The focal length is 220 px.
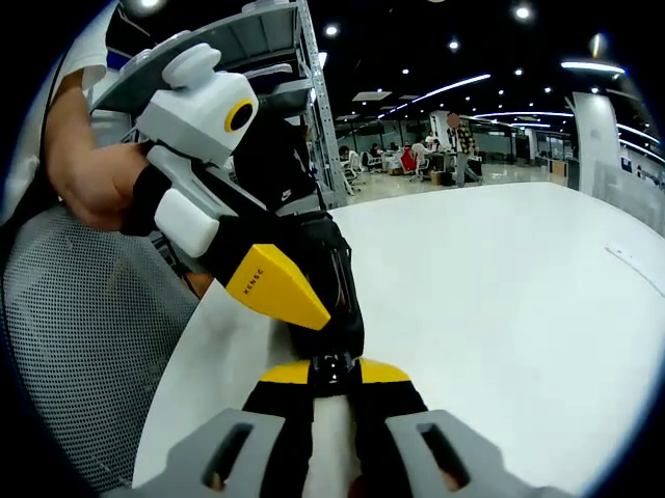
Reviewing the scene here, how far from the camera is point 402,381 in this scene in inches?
3.11

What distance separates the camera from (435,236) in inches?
11.12

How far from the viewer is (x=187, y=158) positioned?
104mm

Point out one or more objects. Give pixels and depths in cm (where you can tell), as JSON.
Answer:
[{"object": "desk", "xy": [500, 310], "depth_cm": 13.6}, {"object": "black bag", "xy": [330, 279], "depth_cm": 11.7}, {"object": "grey mesh chair", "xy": [74, 341]}]

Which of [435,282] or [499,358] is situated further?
[435,282]

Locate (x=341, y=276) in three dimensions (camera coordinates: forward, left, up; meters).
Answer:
(0.119, -0.003, -0.011)

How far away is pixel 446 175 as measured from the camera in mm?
3793

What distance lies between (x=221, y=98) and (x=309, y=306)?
0.428 ft

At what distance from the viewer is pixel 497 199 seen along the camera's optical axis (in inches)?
15.66

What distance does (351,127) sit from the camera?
5.449m

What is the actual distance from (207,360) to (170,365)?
44mm

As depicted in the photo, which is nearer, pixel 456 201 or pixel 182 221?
pixel 182 221

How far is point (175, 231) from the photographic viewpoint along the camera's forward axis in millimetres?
76

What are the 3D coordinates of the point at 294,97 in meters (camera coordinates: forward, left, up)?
(0.828, 0.200, 0.761)

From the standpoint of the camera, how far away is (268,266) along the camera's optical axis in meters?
0.090

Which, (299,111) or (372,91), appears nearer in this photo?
(299,111)

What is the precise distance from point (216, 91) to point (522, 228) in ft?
1.311

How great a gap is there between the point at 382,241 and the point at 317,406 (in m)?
0.231
